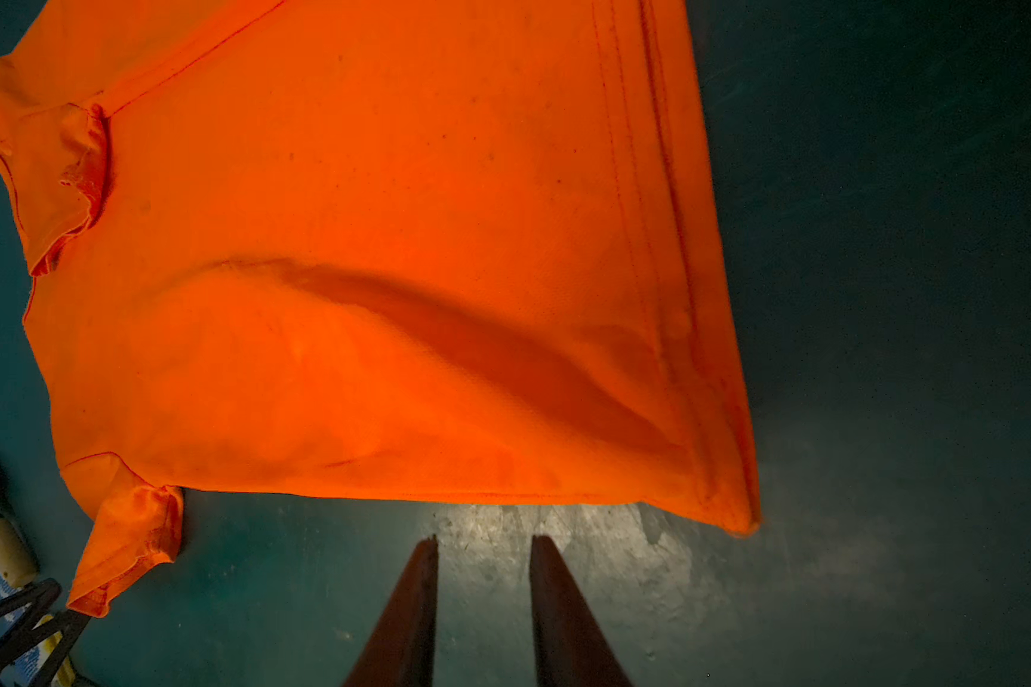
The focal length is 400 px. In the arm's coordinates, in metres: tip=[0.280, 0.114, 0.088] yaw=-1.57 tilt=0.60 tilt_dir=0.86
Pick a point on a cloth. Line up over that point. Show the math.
Cloth: pixel (366, 219)
Going straight down, the gripper lands at: (544, 474)
Gap right in the image ~ -0.094 m
Gap up in the image ~ 0.094 m
Image right, in the arm's axes = (cos(yaw), sin(yaw)) = (cos(-1.57), sin(-1.57)) = (0.001, -1.000)
Image up, in the arm's axes = (-sin(yaw), cos(yaw)) = (1.000, 0.001)
Move = gap right * image right + gap up * image up = -0.094 * (0.001, -1.000) + 0.094 * (1.000, 0.001) = (0.094, 0.094) m
Goal = tip + move = (0.280, 0.114) + (0.094, 0.094) = (0.374, 0.208) m
Distance to move = sqrt(0.094**2 + 0.094**2) = 0.133 m
Lined up before the move (within 0.02 m)? 0.133 >= 0.02, so no
